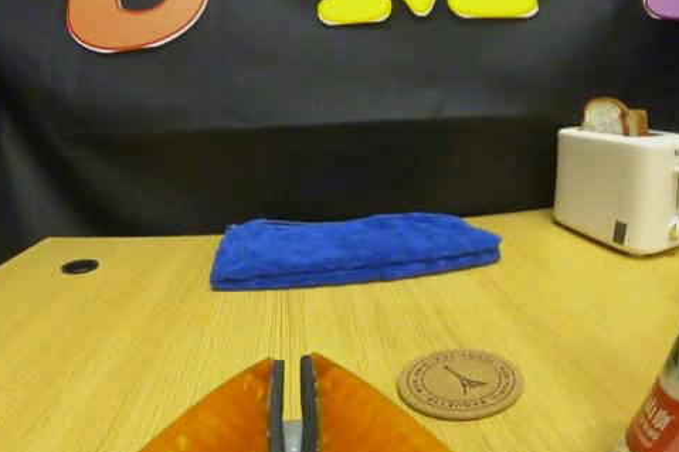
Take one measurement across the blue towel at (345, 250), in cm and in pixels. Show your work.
Actual span: about 33.4 cm
Edge pixels: (216, 256), (498, 243)
Apparent span = sqrt((498 - 216)^2 + (256 - 243)^2) = 282 px
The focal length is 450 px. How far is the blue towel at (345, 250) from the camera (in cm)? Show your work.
Depth = focal length * actual span / apparent span = 450 * 33.4 / 282 = 53.3 cm
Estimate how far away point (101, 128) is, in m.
0.69
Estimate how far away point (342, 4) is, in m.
0.64
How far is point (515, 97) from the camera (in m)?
0.61
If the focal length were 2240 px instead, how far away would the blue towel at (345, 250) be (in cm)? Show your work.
Depth = focal length * actual span / apparent span = 2240 * 33.4 / 282 = 265.3 cm
